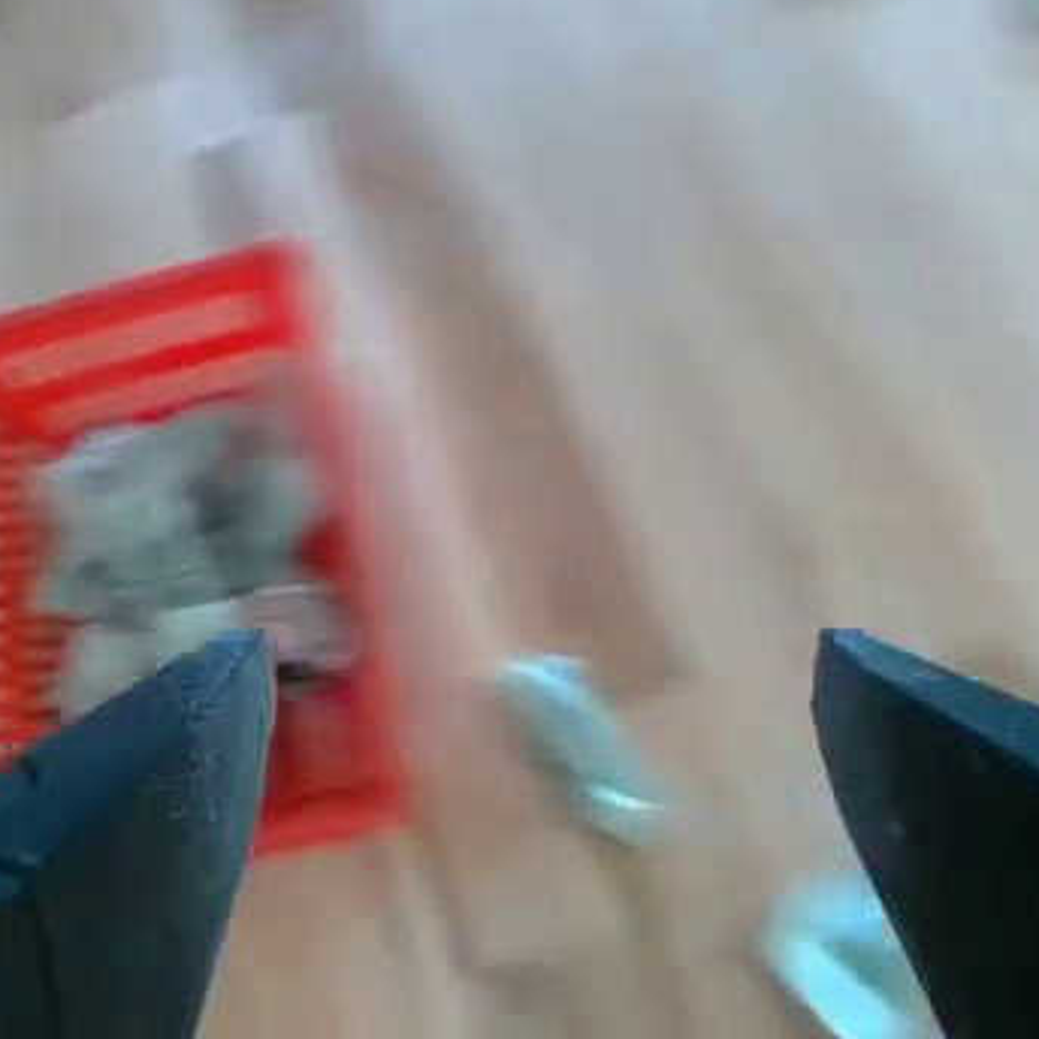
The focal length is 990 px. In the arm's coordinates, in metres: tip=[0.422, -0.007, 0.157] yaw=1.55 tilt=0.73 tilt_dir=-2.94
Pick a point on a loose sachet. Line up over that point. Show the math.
Loose sachet: pixel (575, 744)
Spot straight below the gripper: (619, 777)
Offset right in the picture ≈ -0.011 m
Offset up in the picture ≈ 0.009 m
Picture right, in the arm's axes = (cos(yaw), sin(yaw)) = (cos(1.55), sin(1.55)) = (0.021, 1.000)
Picture up, in the arm's axes = (-sin(yaw), cos(yaw)) = (-1.000, 0.021)
Move = offset right · picture right + offset up · picture up = -0.011 · (0.021, 1.000) + 0.009 · (-1.000, 0.021) = (-0.009, -0.011) m
Target = tip + move = (0.422, -0.007) + (-0.009, -0.011) = (0.413, -0.018) m
Distance to move = √((-0.009)² + (-0.011)²) = 0.014 m
Lined up before the move (within 0.02 m)? 0.014 < 0.02, so yes
